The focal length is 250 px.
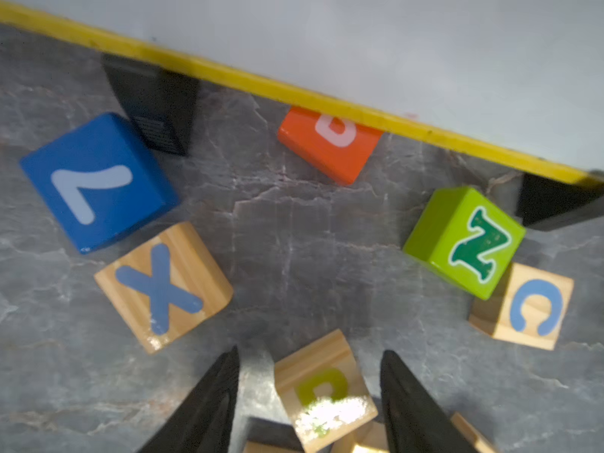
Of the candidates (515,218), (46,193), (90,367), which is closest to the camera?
(46,193)

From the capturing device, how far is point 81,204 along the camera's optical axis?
7.4 centimetres

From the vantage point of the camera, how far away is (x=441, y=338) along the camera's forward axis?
113 millimetres

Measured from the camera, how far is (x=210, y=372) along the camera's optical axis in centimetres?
8.1

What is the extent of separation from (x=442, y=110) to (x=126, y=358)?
0.133m

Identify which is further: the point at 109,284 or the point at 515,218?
the point at 515,218

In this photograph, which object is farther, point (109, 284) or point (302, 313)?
point (302, 313)

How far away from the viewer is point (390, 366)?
0.086 meters

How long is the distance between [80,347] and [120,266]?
0.040 meters

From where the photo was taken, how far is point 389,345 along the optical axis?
109mm

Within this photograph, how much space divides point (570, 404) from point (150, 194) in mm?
209

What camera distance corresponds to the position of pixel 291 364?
97 millimetres

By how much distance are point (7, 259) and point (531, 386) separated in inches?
8.72

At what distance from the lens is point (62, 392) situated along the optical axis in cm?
9.2

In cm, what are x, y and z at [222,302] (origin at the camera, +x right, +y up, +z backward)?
(-2.6, -2.3, -8.4)

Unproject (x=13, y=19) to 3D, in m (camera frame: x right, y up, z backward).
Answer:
(-0.073, 0.049, -0.063)

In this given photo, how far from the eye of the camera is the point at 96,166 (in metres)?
0.073
